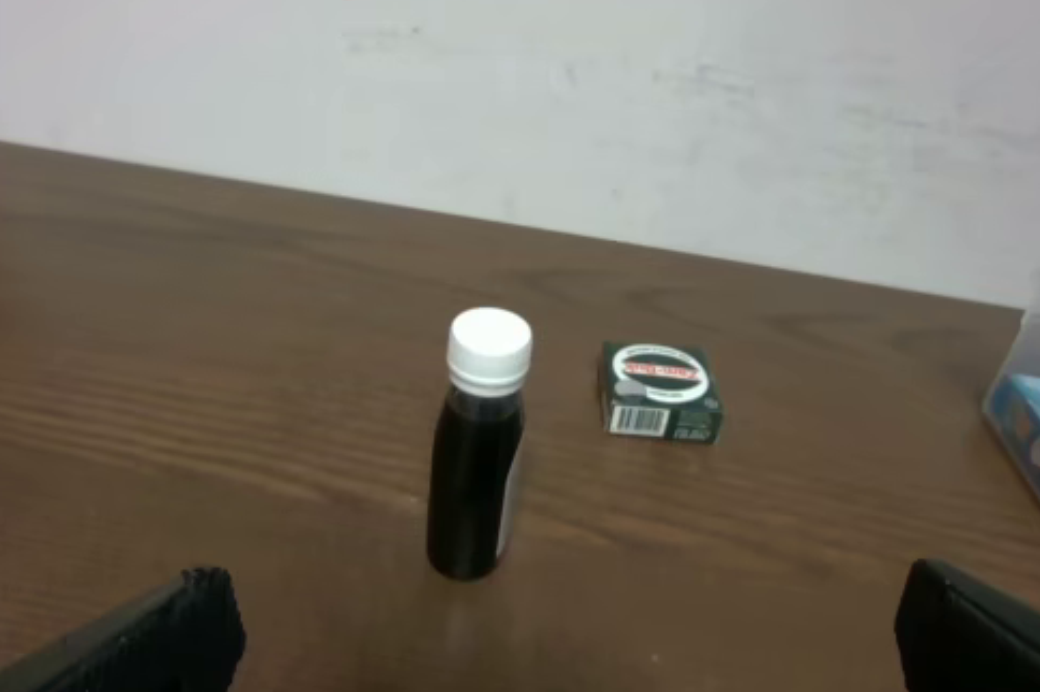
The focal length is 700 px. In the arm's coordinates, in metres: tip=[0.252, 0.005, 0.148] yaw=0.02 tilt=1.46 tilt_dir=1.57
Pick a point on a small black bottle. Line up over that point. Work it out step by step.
Small black bottle: pixel (478, 437)
Going straight down, the gripper lands: below the image
Error right in the image ≈ -0.012 m
Error up in the image ≈ 0.139 m
Image right, in the arm's axes = (cos(yaw), sin(yaw)) = (cos(0.02), sin(0.02)) = (1.000, 0.020)
Image up, in the arm's axes = (-sin(yaw), cos(yaw)) = (-0.020, 1.000)
Move = error right * image right + error up * image up = -0.012 * (1.000, 0.020) + 0.139 * (-0.020, 1.000) = (-0.015, 0.139) m
Target = tip + move = (0.252, 0.005) + (-0.015, 0.139) = (0.237, 0.144) m
Distance to move = sqrt((-0.015)^2 + 0.139^2) = 0.140 m
Lined up already (within 0.02 m)? 0.140 >= 0.02, so no
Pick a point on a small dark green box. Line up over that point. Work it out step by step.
Small dark green box: pixel (660, 396)
Going straight down, the gripper lands: below the image
Error right in the image ≈ 0.083 m
Error up in the image ≈ 0.247 m
Image right, in the arm's axes = (cos(yaw), sin(yaw)) = (cos(0.02), sin(0.02)) = (1.000, 0.020)
Image up, in the arm's axes = (-sin(yaw), cos(yaw)) = (-0.020, 1.000)
Move = error right * image right + error up * image up = 0.083 * (1.000, 0.020) + 0.247 * (-0.020, 1.000) = (0.078, 0.249) m
Target = tip + move = (0.252, 0.005) + (0.078, 0.249) = (0.330, 0.254) m
Distance to move = sqrt(0.078^2 + 0.249^2) = 0.261 m
Lined up already (within 0.02 m)? 0.261 >= 0.02, so no
